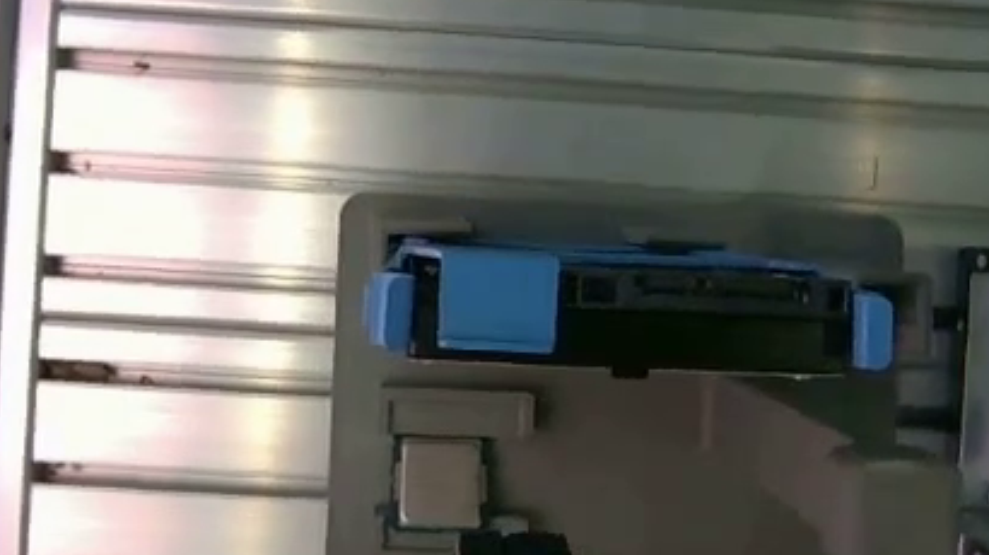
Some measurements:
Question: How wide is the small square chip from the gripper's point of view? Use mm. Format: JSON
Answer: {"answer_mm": 33}

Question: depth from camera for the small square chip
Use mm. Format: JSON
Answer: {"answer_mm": 353}

